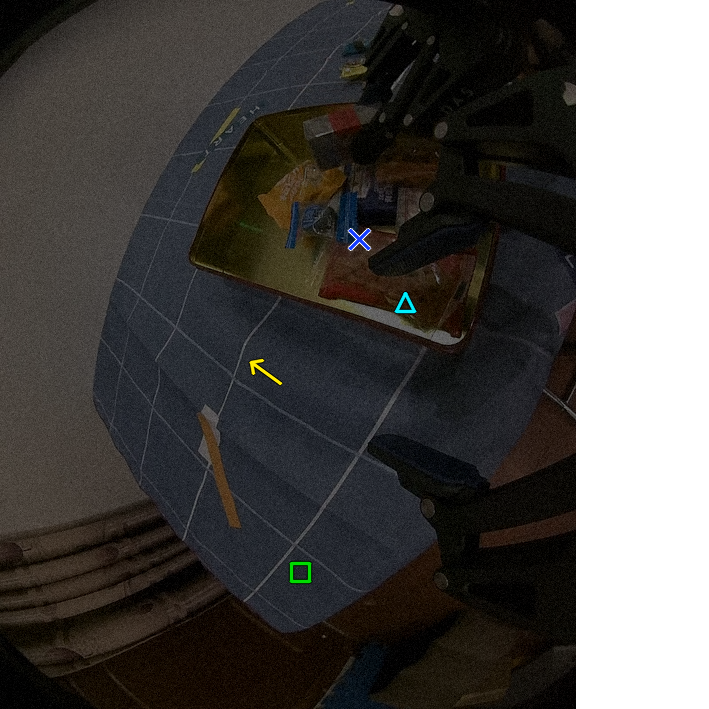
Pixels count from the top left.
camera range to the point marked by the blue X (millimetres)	168
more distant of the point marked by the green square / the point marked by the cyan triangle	point marked by the green square
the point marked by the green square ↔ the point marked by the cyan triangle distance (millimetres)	269
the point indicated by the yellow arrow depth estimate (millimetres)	233
